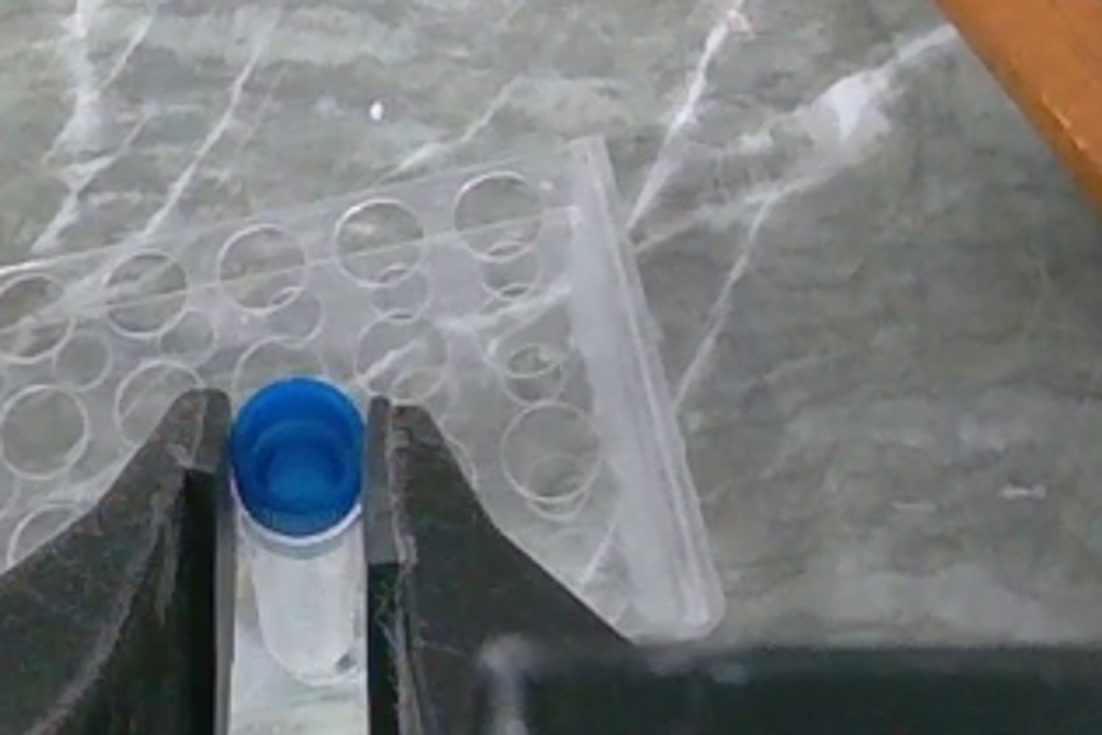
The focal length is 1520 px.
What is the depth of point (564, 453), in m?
0.255
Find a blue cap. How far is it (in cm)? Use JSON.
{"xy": [295, 435], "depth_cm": 14.2}
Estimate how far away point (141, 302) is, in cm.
27.4
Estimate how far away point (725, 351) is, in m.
0.257
